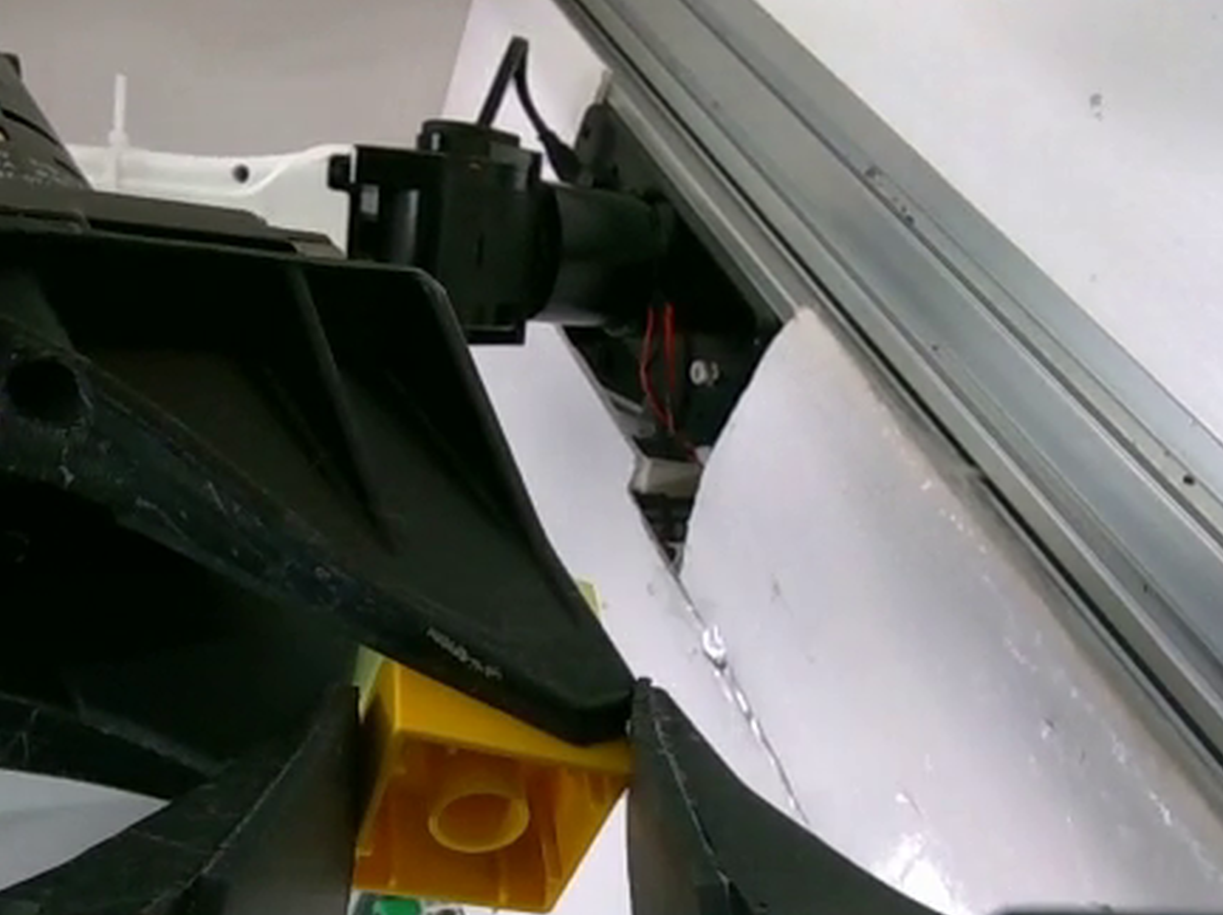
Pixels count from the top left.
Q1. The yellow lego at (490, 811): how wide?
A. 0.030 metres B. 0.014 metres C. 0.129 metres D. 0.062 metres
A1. A

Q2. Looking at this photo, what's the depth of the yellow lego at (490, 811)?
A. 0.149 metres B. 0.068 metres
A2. A

